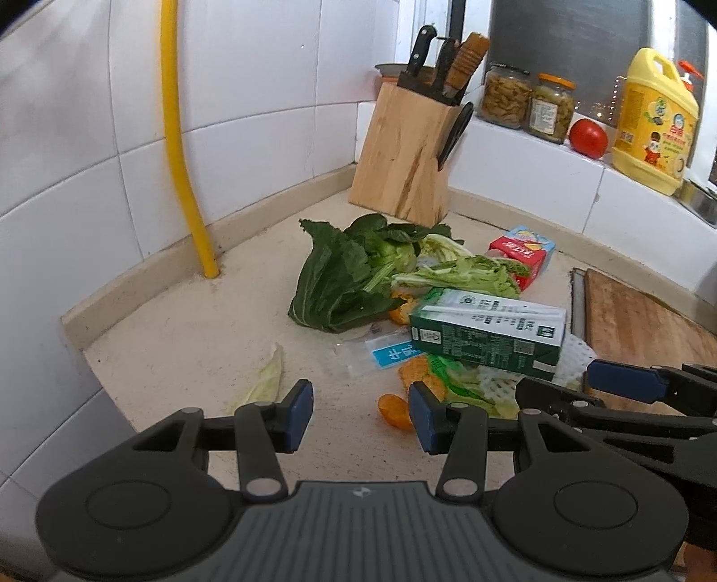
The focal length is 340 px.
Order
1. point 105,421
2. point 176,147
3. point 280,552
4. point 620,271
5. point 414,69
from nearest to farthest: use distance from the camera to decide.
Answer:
point 280,552
point 176,147
point 105,421
point 414,69
point 620,271

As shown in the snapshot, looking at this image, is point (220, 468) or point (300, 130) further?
point (300, 130)

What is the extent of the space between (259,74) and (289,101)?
0.076 metres

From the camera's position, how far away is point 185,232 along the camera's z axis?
363 millimetres

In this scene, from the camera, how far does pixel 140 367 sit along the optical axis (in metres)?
0.265

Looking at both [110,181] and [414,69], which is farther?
[414,69]

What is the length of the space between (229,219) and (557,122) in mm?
531

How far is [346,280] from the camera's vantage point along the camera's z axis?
323 mm

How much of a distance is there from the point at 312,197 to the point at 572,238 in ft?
1.465

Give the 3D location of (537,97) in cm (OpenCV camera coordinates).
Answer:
(29.4, -35.3, 41.0)

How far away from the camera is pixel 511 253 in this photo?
38.3 cm

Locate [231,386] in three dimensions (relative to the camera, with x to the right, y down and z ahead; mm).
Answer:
(-107, 63, 262)

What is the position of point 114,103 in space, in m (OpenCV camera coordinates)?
(-0.238, -0.202, 0.209)

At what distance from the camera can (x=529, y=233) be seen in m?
0.434

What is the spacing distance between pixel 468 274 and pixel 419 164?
23.5 cm

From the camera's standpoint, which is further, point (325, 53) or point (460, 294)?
point (325, 53)

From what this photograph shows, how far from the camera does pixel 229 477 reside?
0.662 feet

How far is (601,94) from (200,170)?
2.226 feet

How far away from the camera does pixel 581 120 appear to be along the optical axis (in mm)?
389

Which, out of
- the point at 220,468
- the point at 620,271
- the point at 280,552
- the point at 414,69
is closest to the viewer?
the point at 280,552

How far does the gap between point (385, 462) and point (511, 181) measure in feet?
1.590

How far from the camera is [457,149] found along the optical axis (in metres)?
0.509

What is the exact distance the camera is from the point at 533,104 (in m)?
0.423
